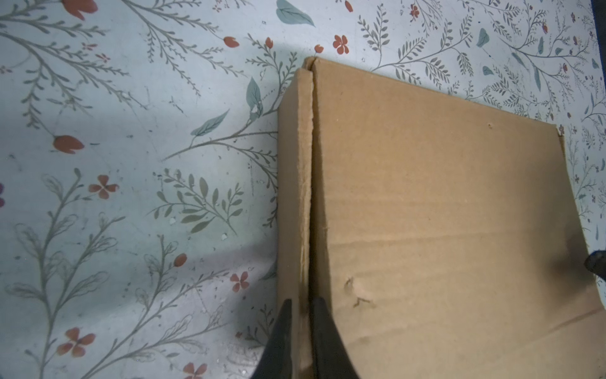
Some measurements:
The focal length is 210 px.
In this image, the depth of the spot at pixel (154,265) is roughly 4.9 in.
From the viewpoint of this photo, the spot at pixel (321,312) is 3.3 in away.
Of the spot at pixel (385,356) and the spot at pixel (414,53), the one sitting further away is the spot at pixel (414,53).
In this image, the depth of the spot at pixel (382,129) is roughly 5.0 in.
